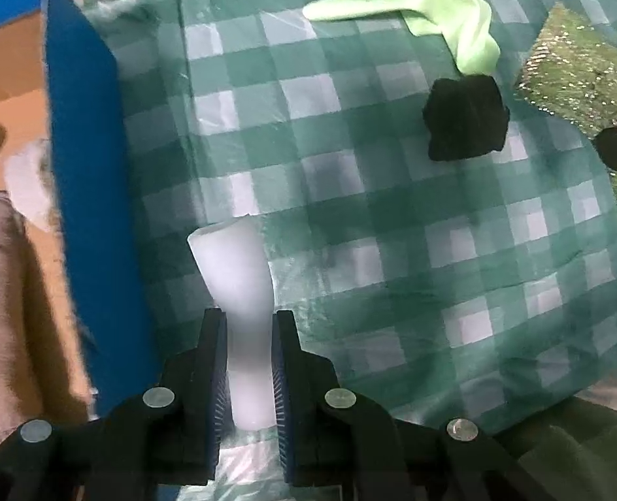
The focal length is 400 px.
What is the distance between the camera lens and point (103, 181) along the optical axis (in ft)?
0.62

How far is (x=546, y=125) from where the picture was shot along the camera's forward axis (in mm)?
270

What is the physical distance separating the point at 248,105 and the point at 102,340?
173 millimetres

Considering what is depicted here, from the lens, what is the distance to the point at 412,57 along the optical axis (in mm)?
261

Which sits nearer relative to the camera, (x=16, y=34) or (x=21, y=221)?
(x=16, y=34)

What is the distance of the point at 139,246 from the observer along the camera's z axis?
236mm

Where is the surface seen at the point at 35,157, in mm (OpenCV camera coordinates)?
(-160, -53, 192)

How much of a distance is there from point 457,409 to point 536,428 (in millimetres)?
75

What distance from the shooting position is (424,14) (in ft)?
0.78

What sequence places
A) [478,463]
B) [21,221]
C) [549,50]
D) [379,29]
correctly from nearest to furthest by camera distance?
[478,463], [549,50], [21,221], [379,29]

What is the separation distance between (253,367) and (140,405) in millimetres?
56

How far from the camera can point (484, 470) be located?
0.06m

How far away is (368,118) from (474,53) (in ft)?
0.32

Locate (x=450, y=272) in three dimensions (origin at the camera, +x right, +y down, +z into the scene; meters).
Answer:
(0.096, 0.016, 0.257)

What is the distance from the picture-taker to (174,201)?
0.786ft

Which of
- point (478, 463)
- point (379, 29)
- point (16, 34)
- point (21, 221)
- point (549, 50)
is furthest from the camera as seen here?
point (379, 29)

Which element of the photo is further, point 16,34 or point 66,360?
point 66,360

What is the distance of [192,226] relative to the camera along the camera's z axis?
0.24 meters

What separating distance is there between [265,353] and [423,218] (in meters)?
0.17

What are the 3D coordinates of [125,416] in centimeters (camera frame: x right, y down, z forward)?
(-3.4, 3.3, 6.7)

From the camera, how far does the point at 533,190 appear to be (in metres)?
0.27

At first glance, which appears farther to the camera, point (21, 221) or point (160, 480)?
point (21, 221)

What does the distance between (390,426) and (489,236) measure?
0.22 m
